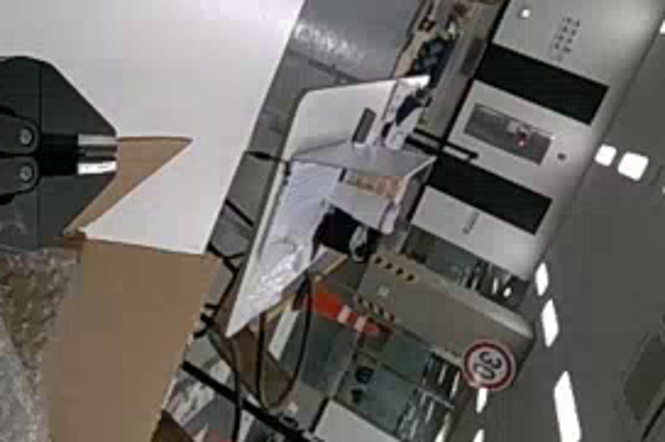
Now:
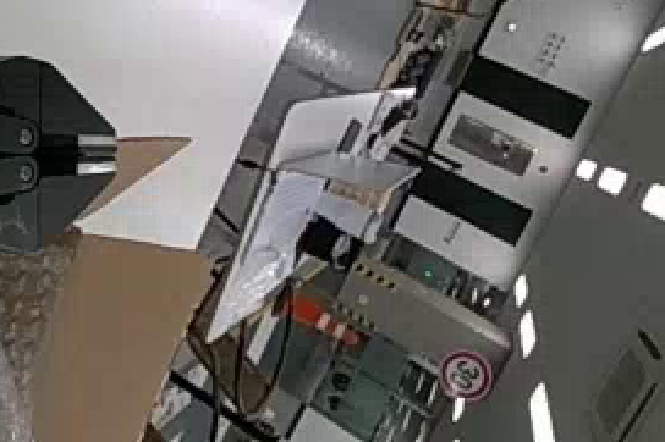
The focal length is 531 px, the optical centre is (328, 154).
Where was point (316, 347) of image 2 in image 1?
[338, 341]
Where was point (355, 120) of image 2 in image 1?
[369, 110]
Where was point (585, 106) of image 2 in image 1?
[603, 91]
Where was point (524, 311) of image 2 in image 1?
[546, 300]
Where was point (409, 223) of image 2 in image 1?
[427, 215]
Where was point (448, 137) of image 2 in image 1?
[464, 127]
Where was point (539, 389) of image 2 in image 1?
[563, 378]
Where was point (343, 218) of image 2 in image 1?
[360, 209]
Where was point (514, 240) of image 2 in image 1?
[534, 228]
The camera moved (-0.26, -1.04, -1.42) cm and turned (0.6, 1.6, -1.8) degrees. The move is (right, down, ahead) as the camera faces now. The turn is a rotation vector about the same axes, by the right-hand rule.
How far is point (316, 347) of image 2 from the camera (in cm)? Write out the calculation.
In image 1: (338, 341)
Lens distortion: small
With the camera's turn undone = (338, 341) rotated by (-0.6, -1.6, 1.8) degrees = (317, 347)
Shift in x = 317 - 316 = 1 px, too small to triangulate
Depth ≈ 1075.6 cm
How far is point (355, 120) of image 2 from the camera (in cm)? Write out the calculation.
In image 1: (369, 110)
Lens distortion: small
With the camera's turn undone = (369, 110) rotated by (-0.6, -1.6, 1.8) degrees = (355, 117)
Shift in y = 117 - 120 = -3 px, too small to triangulate
Depth ≈ 149.6 cm
